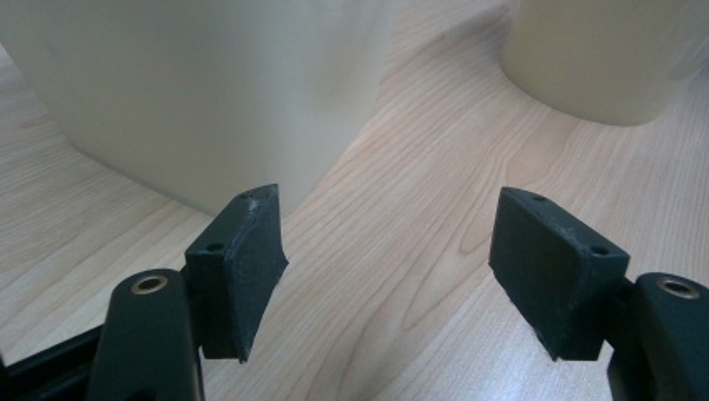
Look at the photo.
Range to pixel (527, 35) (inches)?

10.4 inches

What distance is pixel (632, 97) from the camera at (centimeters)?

24.6 centimeters

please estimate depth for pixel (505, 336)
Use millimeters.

148 millimeters

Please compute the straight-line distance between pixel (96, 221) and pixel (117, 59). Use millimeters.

81 millimeters

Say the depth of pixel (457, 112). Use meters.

0.252 meters

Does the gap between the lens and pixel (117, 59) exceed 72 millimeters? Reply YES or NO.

YES

